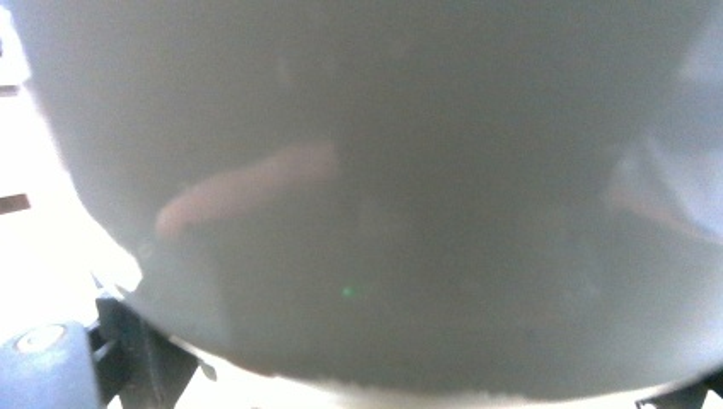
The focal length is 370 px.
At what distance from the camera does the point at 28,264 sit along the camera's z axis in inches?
11.71

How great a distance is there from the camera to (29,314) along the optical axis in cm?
24.1

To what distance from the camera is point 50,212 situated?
39.1cm

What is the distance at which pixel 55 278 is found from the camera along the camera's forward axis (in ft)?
0.916

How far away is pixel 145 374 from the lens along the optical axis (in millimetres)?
75

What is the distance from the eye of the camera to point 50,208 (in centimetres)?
40.0

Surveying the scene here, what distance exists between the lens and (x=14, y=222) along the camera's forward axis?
0.370 m

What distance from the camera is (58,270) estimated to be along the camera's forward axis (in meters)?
0.290

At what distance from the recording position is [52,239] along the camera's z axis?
33.7 centimetres
